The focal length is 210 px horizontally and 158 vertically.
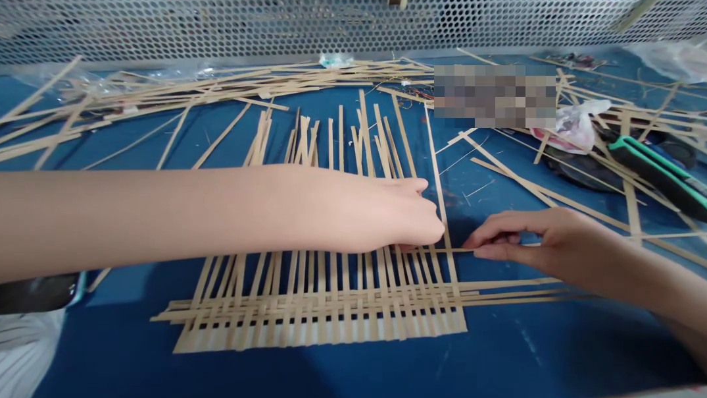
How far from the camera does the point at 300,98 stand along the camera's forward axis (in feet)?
1.050

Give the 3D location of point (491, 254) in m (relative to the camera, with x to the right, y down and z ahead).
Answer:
(0.117, 0.062, 0.169)

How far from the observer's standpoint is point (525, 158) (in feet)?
0.769

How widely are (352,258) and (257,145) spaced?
189 mm

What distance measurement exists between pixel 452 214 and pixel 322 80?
0.344 m

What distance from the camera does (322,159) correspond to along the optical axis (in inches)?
10.04

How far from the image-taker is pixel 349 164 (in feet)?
0.826

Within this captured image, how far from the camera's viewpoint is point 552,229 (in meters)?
0.131

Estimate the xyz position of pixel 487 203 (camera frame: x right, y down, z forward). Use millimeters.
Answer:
(145, 7, 210)

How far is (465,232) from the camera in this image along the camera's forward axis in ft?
0.626

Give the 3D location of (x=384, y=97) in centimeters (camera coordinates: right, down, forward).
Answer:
(5.1, -21.8, 31.6)

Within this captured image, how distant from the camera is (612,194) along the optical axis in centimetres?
20.3

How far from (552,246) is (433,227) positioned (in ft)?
0.297

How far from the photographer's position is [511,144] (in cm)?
24.5

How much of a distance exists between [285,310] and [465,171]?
250mm

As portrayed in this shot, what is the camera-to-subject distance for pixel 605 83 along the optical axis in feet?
0.956

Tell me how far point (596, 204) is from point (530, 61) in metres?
0.385

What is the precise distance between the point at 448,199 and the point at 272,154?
225 mm
